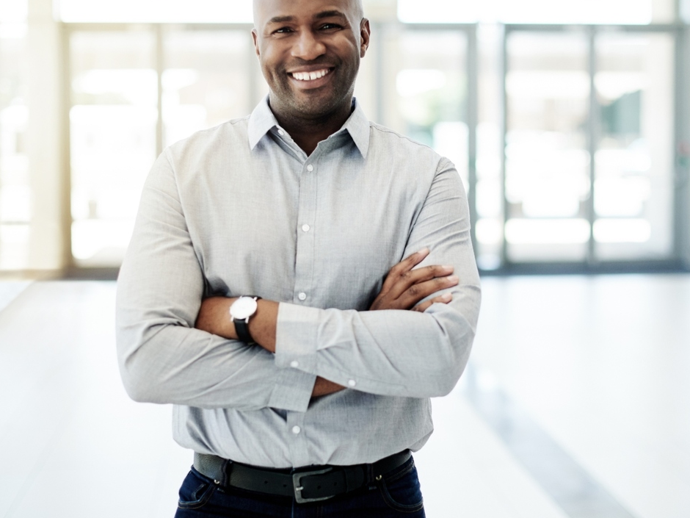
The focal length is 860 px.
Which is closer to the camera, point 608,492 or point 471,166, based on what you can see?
point 608,492

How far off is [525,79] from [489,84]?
0.41 m

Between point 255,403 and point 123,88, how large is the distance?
8635mm

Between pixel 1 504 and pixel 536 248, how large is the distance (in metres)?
7.56

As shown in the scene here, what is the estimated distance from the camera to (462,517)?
10.8 ft

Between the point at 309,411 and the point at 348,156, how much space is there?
1.47ft

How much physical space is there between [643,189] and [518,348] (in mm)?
4846

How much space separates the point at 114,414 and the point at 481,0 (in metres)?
7.01

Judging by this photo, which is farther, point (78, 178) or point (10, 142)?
point (78, 178)

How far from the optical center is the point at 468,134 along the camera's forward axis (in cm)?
976

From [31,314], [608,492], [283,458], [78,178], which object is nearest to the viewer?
[283,458]

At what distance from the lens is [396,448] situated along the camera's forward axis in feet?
4.77

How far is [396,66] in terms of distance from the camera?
9.57m

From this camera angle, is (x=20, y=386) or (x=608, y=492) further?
(x=20, y=386)

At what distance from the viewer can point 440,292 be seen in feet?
4.83

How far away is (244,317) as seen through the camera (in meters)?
1.39

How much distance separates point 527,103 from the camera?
9.81 m

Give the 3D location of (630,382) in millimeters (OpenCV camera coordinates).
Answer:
(1703, 735, 5159)

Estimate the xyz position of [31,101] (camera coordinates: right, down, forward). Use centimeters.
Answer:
(-303, -152, 823)

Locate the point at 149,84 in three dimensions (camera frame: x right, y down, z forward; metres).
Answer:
(-2.18, -1.94, 9.48)

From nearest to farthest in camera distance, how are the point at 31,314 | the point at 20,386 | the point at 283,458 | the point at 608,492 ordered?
the point at 283,458 → the point at 608,492 → the point at 20,386 → the point at 31,314

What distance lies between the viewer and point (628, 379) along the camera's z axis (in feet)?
17.1

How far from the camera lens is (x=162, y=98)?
9526 mm
